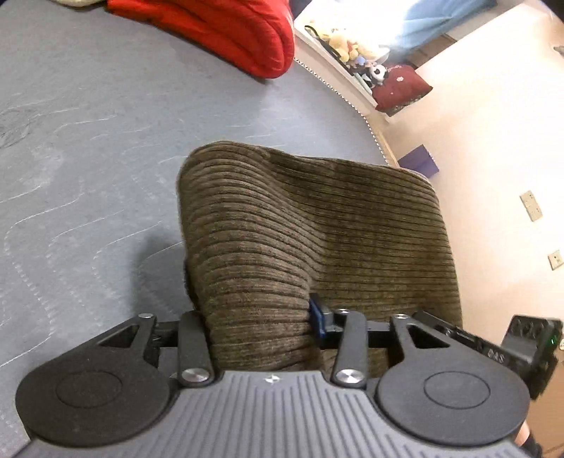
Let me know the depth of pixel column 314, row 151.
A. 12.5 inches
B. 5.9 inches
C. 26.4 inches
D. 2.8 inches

C.

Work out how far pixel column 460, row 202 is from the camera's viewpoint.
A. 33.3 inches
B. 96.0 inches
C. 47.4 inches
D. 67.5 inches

C.

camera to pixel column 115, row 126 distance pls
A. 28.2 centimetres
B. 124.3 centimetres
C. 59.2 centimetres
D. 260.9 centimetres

A.

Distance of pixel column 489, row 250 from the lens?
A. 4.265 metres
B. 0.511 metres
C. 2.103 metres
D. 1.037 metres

D.

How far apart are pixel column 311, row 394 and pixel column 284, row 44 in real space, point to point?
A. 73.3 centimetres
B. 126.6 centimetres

A.

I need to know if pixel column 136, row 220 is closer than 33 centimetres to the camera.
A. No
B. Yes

B.

